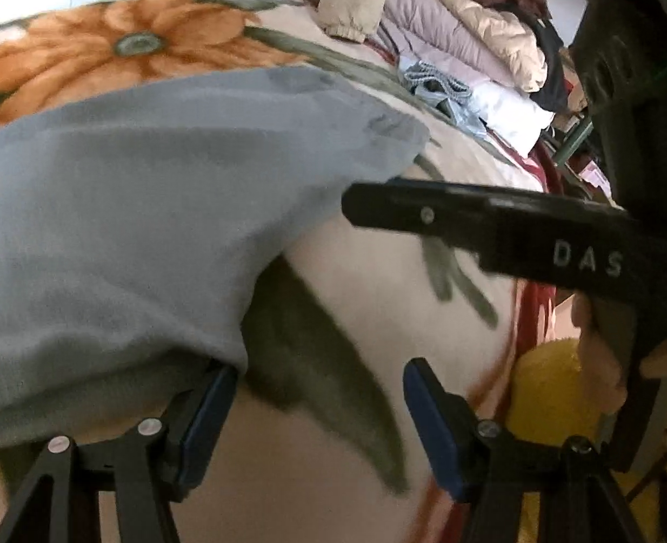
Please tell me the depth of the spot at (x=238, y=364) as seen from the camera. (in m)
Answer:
0.115
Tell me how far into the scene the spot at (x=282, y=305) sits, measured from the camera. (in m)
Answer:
0.152
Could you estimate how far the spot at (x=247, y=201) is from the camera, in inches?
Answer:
6.6
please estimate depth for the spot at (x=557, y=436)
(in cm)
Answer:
18.5
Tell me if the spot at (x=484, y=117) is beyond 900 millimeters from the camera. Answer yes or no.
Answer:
no
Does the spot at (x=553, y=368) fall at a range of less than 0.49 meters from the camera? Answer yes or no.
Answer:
yes
